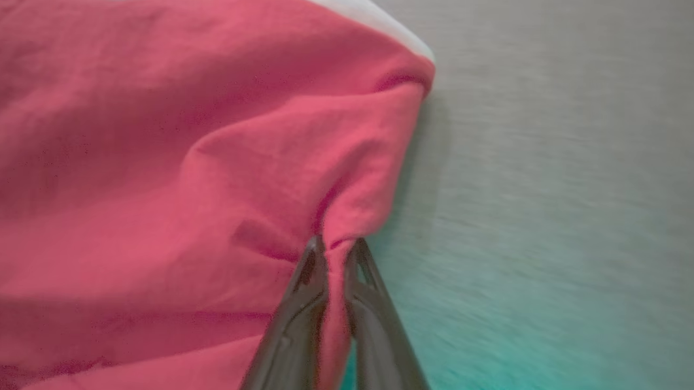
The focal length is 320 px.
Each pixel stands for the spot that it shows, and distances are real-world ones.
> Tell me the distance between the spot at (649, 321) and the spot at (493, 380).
~4.7 centimeters
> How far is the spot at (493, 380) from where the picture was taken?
It's roughly 8.6 centimeters from the lens.
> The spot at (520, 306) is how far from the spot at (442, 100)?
It comes to 8.9 centimeters.
